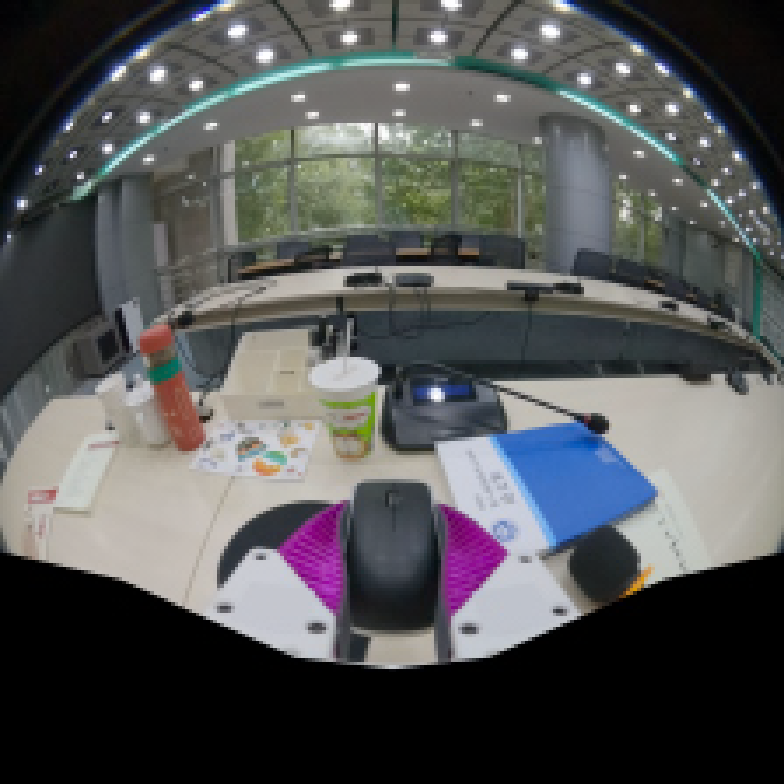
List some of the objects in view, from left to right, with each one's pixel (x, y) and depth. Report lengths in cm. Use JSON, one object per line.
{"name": "white bottle", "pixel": [141, 404], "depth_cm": 39.8}
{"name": "red bottle", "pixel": [180, 414], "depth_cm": 42.3}
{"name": "beige desk organizer", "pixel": [267, 376], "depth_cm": 55.2}
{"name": "black round object", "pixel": [274, 526], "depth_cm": 33.3}
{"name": "colorful sticker sheet", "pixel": [278, 449], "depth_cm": 46.8}
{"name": "green and white paper cup", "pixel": [344, 390], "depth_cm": 36.3}
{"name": "white paper", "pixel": [484, 488], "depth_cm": 35.7}
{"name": "blue and white book", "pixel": [544, 488], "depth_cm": 34.3}
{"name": "black conference microphone", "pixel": [593, 421], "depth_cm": 40.1}
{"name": "black round object", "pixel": [603, 561], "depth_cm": 20.0}

